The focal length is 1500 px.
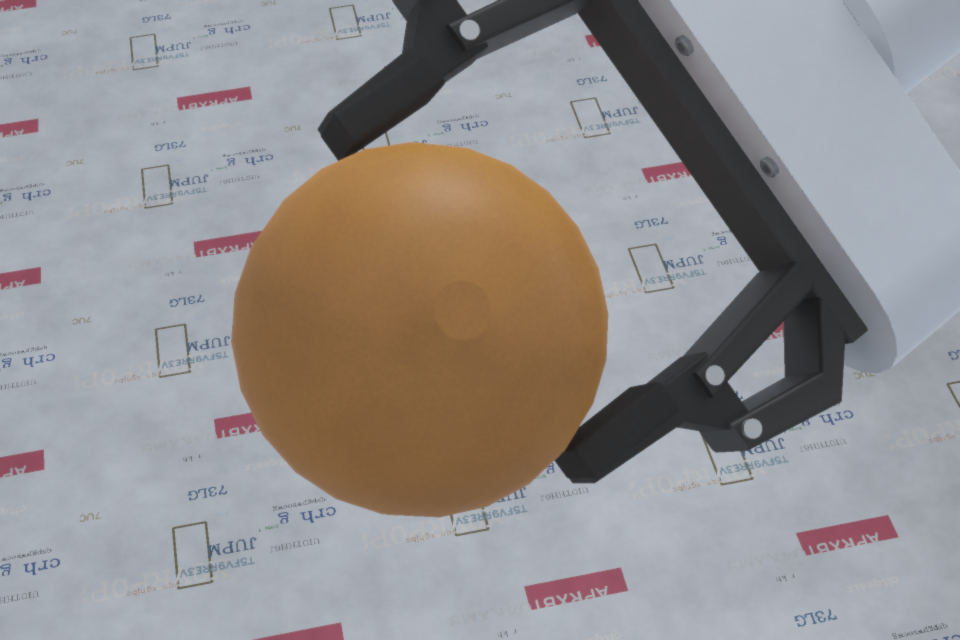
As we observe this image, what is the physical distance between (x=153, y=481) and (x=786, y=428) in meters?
1.127

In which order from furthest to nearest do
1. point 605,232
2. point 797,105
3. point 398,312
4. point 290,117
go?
point 290,117
point 605,232
point 797,105
point 398,312

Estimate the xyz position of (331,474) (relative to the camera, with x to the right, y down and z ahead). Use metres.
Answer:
(-0.031, 0.032, 0.308)

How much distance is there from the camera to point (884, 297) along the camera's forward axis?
1.122 feet

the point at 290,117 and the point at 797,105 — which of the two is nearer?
the point at 797,105

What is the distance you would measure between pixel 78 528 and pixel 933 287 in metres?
1.140

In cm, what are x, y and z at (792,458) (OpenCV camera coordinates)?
(29.2, 12.9, 139.8)

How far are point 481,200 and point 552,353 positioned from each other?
34 millimetres

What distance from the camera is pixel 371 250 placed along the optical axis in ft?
0.967

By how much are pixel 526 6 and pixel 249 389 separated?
0.350ft

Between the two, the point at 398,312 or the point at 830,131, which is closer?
the point at 398,312

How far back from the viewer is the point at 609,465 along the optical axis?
0.333 meters

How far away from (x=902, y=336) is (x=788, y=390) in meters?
0.029

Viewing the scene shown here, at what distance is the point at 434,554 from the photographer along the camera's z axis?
1337 mm

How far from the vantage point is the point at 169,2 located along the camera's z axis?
6.258 ft

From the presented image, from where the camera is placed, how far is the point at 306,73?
1803mm

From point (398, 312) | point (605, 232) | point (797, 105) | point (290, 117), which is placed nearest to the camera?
point (398, 312)

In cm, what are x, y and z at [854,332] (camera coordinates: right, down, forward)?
(8.8, 0.3, 35.2)

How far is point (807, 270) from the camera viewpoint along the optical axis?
35.1 centimetres

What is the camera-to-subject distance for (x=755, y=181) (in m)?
0.350

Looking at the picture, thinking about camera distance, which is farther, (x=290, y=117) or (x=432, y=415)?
(x=290, y=117)

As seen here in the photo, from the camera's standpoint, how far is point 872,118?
34.6cm

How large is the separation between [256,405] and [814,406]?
12.9cm
